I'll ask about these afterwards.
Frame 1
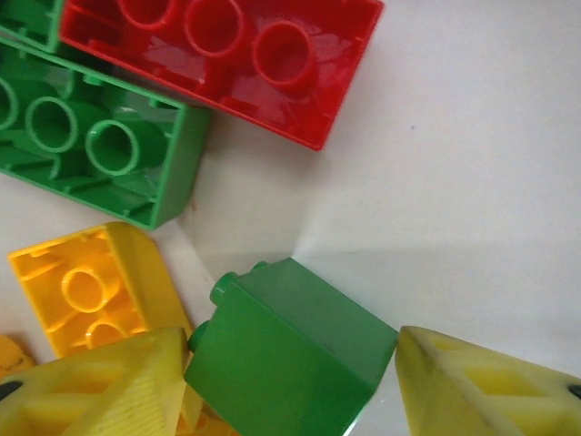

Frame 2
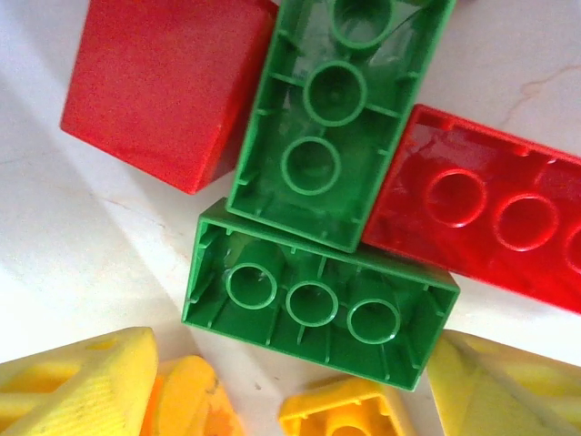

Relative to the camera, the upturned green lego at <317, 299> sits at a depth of 9.4 centimeters.
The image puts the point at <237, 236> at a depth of 9.6 centimeters.
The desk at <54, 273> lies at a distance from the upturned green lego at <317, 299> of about 9.4 centimeters.
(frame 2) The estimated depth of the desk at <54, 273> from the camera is 12.3 centimeters.
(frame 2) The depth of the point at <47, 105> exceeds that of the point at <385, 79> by 2.8 centimeters.
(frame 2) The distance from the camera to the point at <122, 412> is 7.6 centimeters.
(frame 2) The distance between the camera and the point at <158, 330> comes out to 12.4 centimeters.
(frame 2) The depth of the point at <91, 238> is 11.7 centimeters.
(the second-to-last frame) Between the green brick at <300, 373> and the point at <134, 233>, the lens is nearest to the green brick at <300, 373>.
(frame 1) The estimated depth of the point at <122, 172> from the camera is 8.4 centimeters.
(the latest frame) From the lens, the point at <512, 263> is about 8.1 centimeters away.
